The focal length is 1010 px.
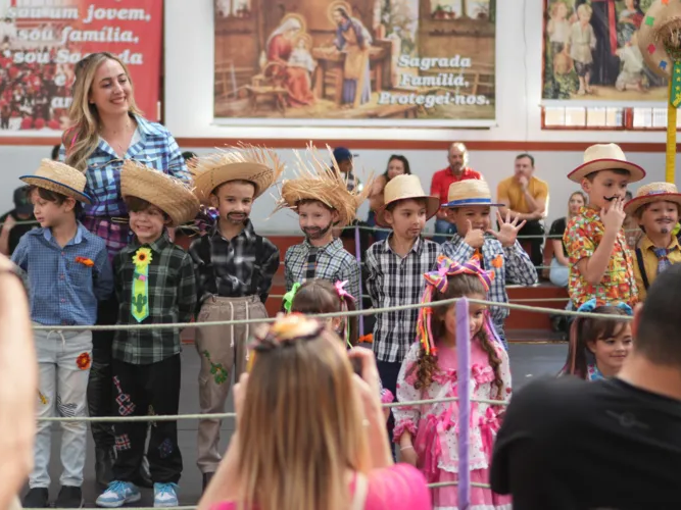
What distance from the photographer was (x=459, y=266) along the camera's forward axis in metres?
3.93

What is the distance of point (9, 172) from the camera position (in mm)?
9625

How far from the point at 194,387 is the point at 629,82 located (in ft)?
17.9

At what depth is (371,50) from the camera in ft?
31.6

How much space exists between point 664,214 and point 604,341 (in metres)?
1.27

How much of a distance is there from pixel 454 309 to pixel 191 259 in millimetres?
1234

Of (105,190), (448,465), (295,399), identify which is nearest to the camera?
(295,399)

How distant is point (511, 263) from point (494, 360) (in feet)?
3.37

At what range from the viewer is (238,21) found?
958 centimetres

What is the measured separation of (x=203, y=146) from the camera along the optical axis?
962 centimetres

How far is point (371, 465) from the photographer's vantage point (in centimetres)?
199

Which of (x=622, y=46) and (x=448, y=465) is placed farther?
(x=622, y=46)

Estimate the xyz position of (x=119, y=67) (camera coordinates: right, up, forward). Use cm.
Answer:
(-95, 81, 437)

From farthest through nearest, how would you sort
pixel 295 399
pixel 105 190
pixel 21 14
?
pixel 21 14, pixel 105 190, pixel 295 399

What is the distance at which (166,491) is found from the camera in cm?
415

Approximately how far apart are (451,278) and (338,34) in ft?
20.1

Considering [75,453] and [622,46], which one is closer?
[75,453]

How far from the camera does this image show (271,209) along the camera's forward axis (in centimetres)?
945

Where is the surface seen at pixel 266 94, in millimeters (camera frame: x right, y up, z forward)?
(-700, 1532, 9635)

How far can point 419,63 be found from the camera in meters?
9.62

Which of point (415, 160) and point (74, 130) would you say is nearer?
point (74, 130)

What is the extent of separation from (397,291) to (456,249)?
324 mm

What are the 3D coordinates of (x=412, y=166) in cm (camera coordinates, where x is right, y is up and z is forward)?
(69, 85, 968)
